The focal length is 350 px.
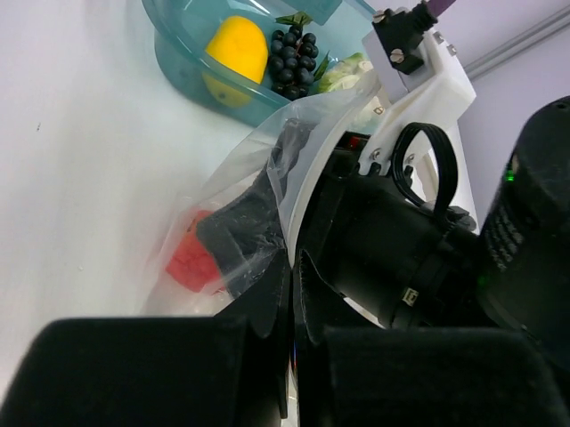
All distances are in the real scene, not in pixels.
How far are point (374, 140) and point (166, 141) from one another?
0.241 metres

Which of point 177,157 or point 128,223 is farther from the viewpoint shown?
point 177,157

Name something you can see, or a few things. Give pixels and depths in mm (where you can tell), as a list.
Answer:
- yellow fruit [239,46]: 350 mm
- clear film [267,169]
- teal tray [174,53]: 310 mm
- red apple [189,262]: 288 mm

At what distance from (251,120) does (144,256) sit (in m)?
0.189

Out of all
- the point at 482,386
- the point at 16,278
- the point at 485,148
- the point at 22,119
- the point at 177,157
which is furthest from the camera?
the point at 485,148

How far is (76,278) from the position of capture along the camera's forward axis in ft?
0.840

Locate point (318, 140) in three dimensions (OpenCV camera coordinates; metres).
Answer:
(0.012, -0.031, 0.145)

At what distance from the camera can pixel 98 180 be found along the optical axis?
11.23 inches

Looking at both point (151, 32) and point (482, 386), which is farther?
point (151, 32)

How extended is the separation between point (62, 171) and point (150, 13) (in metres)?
0.143

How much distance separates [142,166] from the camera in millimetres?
312

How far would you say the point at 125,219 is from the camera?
11.41 inches

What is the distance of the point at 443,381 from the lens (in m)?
0.030

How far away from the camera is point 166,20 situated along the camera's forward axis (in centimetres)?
27.4

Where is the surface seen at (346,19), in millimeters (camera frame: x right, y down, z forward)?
(83, -283, 501)

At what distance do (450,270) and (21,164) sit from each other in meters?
0.294

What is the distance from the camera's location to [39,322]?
23.6 cm

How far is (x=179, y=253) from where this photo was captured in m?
0.292
